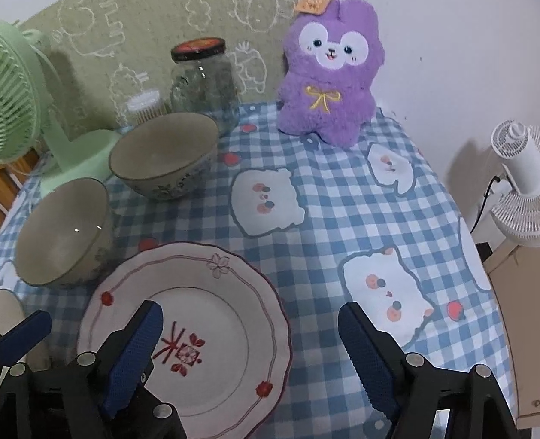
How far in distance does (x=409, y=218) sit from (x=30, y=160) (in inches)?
27.15

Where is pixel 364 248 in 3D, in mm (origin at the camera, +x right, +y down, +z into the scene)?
(96, 28, 256)

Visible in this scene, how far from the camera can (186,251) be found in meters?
0.22

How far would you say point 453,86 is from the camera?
1.301 ft

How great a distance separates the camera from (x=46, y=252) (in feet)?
0.69

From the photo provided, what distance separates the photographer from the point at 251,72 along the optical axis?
0.38m

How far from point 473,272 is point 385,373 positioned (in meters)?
0.25

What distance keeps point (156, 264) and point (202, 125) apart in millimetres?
168

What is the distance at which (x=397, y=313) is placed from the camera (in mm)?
213

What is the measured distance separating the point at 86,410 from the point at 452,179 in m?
0.83

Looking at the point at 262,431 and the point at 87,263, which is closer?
the point at 262,431

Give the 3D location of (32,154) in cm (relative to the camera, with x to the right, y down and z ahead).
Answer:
(-50.4, -15.1, 38.4)

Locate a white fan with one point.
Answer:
(530, 184)

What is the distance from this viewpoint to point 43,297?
215 mm

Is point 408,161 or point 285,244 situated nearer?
point 285,244

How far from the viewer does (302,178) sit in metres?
0.31

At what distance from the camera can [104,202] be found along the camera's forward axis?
211 mm

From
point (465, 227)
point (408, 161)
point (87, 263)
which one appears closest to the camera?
point (87, 263)
